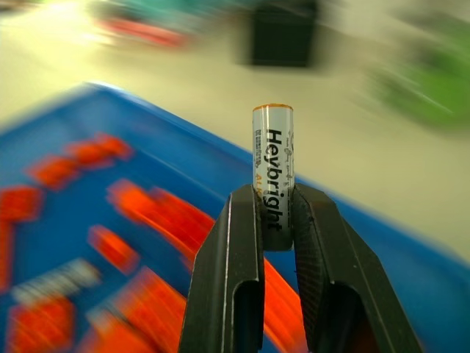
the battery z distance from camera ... 3.5 in
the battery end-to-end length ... 1.8 in
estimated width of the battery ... 0.5 in
